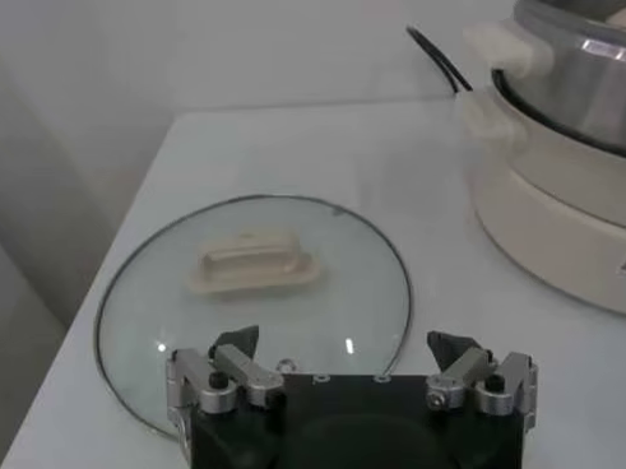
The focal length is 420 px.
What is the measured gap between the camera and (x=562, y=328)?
35.3 cm

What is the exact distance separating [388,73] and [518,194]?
0.349 metres

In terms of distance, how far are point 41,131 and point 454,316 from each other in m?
0.686

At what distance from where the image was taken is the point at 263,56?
61.8 centimetres

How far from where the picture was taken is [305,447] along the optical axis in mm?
126

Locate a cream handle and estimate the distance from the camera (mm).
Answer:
(253,266), 365 mm

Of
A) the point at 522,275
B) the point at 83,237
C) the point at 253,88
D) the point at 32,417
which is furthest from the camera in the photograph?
the point at 83,237

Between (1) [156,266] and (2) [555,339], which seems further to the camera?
(1) [156,266]

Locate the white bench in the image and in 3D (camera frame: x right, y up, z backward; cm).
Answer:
(333, 166), at (2.7, 8.8, -54.5)

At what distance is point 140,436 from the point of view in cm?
30.4

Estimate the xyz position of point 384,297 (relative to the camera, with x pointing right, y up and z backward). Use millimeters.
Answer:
(65, -57, -380)

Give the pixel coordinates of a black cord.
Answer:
(435, 57)

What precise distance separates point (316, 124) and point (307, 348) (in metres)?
0.383

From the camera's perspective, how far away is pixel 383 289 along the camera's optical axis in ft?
1.270

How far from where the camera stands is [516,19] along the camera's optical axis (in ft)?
1.086

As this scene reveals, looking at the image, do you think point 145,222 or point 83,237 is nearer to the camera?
point 145,222

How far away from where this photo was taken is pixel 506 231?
15.75 inches

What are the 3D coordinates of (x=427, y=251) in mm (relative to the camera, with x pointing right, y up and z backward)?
(118, -18, -428)

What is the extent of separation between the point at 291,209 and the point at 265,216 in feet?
0.098

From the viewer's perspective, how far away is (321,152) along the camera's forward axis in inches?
22.51
